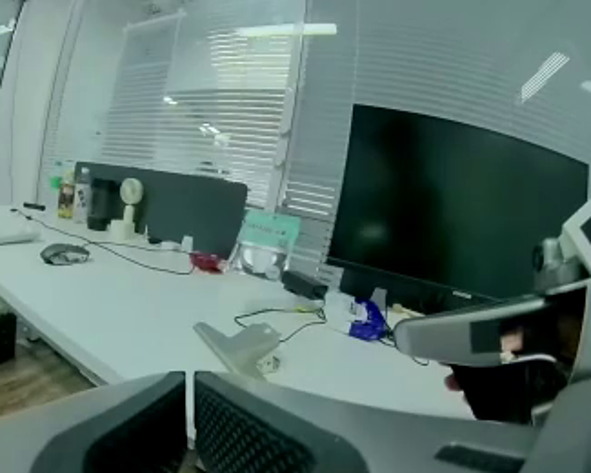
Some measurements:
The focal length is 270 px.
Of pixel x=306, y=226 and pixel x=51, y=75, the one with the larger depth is pixel x=51, y=75.
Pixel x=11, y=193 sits 1335 millimetres from the camera.
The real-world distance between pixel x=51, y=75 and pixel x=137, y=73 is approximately 612 millimetres.
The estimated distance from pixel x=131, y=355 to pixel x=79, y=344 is 64 millimetres.
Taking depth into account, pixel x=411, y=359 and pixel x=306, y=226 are 443 millimetres apart.
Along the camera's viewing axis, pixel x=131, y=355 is 251 millimetres out.
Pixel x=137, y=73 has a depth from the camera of 917 millimetres.
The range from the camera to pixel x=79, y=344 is 226 millimetres.
